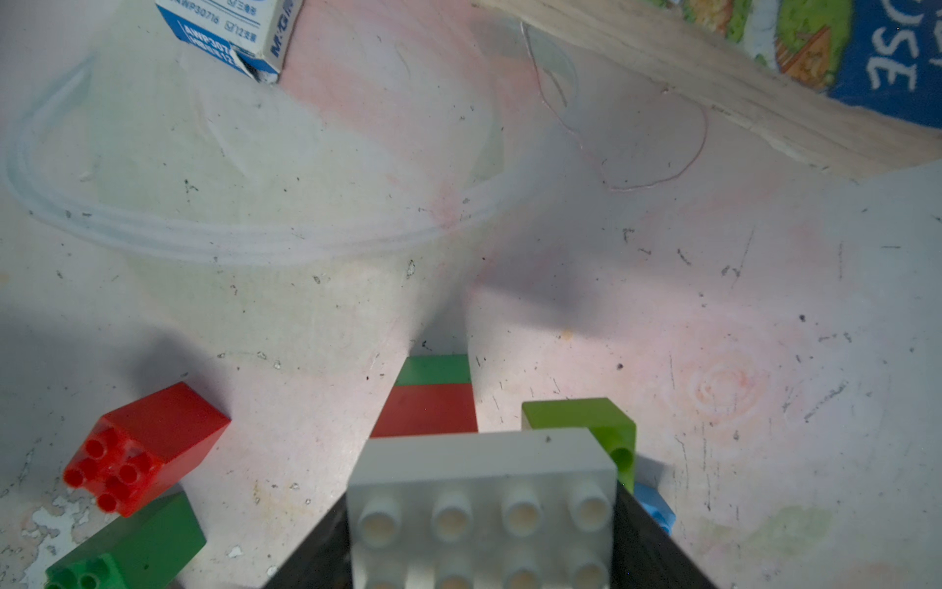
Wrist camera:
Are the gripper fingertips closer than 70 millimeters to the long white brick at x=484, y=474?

Yep

